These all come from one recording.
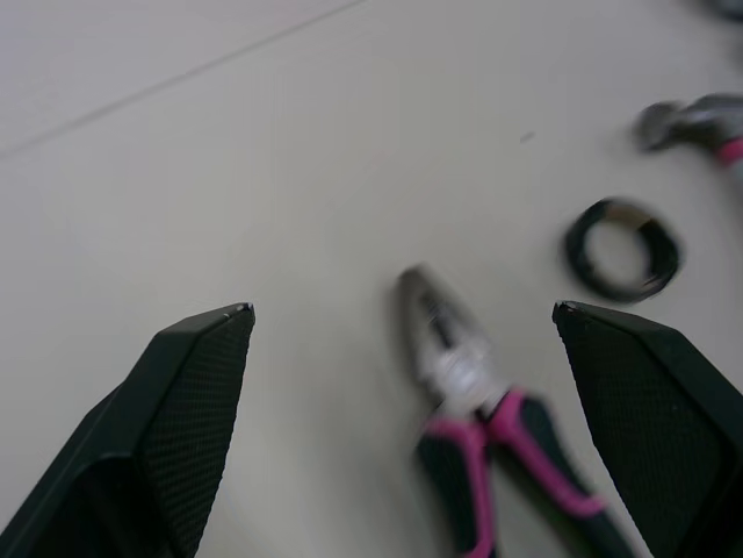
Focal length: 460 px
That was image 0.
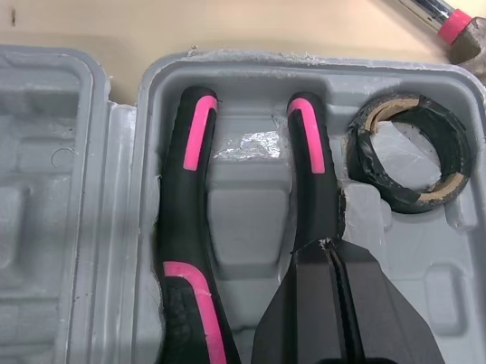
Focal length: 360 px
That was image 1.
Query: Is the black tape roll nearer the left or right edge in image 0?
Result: right
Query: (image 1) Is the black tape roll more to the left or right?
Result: right
